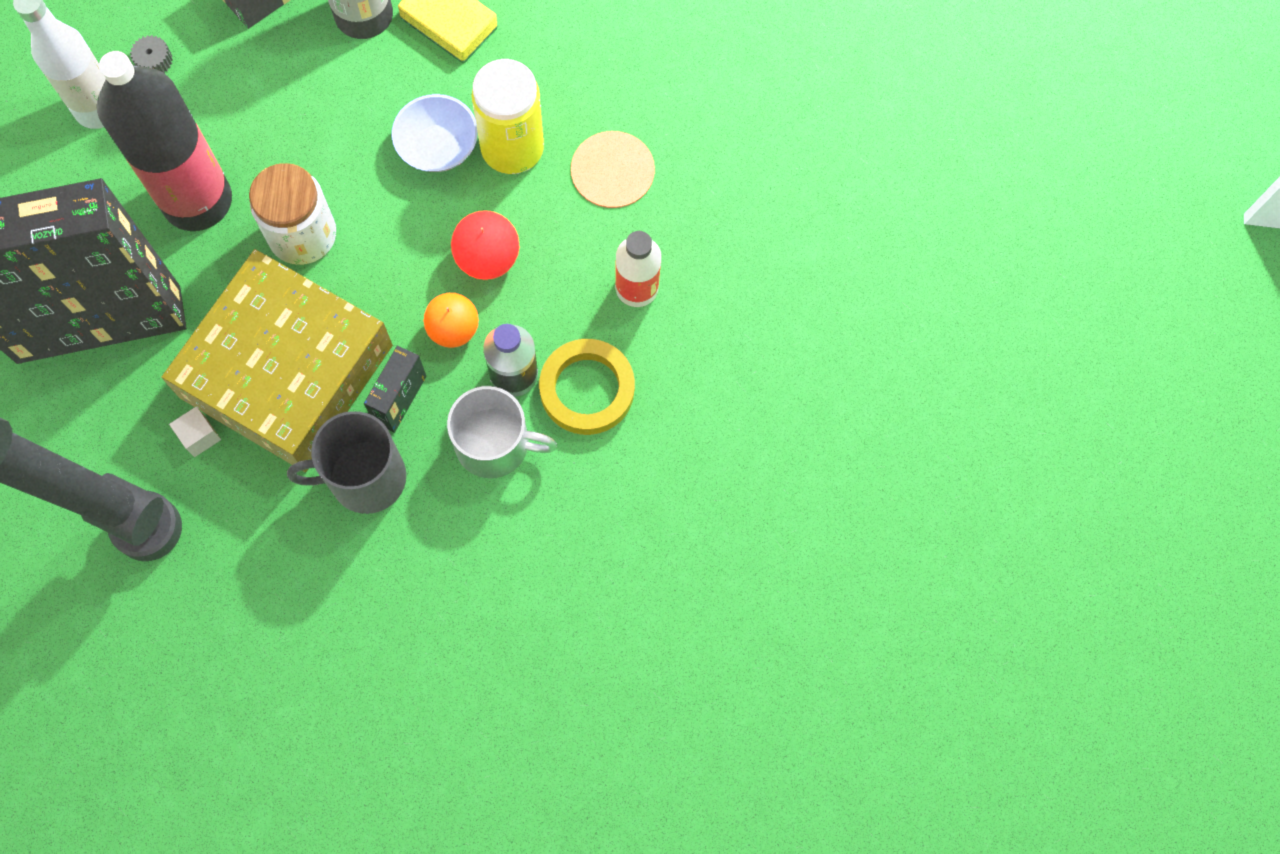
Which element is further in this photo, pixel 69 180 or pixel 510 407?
pixel 69 180

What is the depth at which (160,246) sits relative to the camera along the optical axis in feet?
5.83

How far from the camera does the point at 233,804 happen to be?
1587 mm

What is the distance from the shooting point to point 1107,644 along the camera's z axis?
65.25 inches

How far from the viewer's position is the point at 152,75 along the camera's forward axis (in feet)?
5.09

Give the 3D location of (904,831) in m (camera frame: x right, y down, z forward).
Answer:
(0.288, 0.441, 1.593)

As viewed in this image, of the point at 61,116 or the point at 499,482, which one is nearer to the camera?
the point at 499,482

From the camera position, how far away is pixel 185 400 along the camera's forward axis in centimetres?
171.0

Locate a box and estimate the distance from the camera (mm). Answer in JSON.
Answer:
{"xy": [78, 274], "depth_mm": 1551}

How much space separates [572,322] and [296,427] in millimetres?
351

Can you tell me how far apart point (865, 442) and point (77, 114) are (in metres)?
1.04

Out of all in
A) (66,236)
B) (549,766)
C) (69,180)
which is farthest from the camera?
(69,180)

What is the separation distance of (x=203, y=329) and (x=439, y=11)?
513mm

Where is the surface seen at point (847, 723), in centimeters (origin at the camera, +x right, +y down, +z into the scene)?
(23.1, 33.0, 162.5)

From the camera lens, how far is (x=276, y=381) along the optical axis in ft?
5.41

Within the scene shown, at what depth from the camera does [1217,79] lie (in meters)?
1.87

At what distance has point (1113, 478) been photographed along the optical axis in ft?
5.63

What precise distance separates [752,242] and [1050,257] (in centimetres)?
36.7
